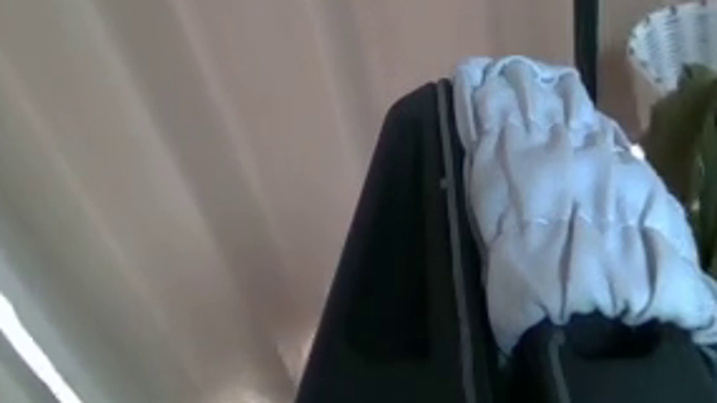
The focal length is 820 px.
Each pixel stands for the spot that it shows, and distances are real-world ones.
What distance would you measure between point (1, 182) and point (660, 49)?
720 millimetres

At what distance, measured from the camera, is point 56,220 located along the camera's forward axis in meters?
0.795

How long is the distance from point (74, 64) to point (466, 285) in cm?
67.8

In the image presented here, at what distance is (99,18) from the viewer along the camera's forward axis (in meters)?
0.656

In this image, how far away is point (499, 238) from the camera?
76mm

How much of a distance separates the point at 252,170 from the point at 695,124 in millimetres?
456

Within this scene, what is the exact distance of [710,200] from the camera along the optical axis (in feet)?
2.402

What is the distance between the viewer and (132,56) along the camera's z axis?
27.61 inches

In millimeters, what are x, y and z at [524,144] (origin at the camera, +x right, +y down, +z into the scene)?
(18, -6, 86)

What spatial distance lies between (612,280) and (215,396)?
3.526ft

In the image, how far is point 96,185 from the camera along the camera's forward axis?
800 millimetres

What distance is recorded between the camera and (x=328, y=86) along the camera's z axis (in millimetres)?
840

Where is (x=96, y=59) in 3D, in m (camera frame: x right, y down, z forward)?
(-0.218, -0.120, 0.688)

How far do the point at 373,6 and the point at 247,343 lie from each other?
443mm

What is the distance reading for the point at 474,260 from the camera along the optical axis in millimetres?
78

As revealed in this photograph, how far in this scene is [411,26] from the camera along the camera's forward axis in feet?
2.884

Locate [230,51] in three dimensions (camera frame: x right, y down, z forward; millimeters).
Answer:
(-123, -146, 788)
